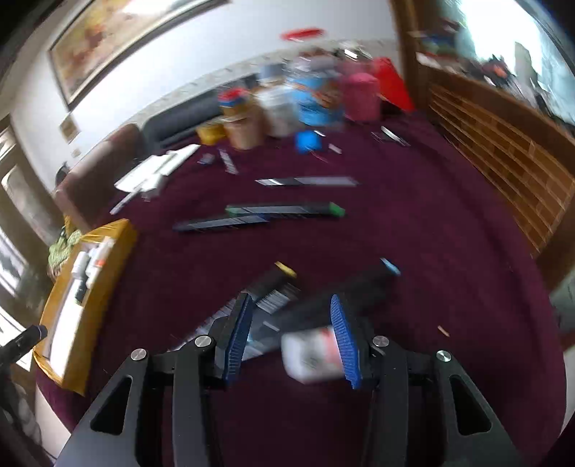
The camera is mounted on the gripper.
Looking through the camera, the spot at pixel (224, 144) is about 54.2 centimetres away.
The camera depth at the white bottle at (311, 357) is 13.6 centimetres.
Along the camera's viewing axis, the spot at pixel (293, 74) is 35.5 centimetres out.
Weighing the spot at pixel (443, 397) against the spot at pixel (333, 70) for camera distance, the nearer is the spot at pixel (443, 397).
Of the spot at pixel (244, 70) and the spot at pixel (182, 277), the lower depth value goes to the spot at pixel (182, 277).
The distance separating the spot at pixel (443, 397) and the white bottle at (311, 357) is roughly 10.6 centimetres.
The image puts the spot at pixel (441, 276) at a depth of 17.4 centimetres.
